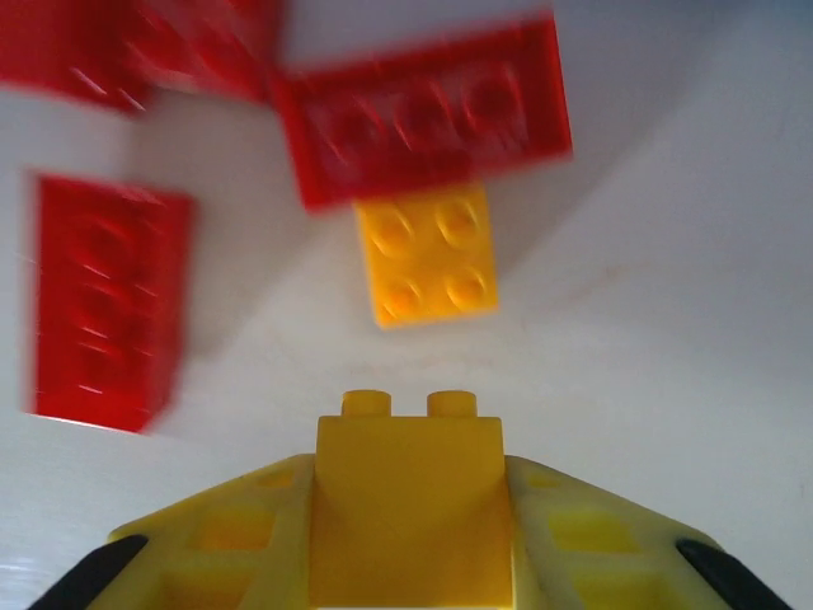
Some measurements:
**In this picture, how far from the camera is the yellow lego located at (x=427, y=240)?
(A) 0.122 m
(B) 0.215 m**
A

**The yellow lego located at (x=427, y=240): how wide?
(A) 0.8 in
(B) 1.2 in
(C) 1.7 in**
B

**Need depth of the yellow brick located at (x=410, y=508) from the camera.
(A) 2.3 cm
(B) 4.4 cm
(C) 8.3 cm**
C

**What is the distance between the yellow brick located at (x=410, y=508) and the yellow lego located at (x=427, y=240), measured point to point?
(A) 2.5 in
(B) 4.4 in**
A

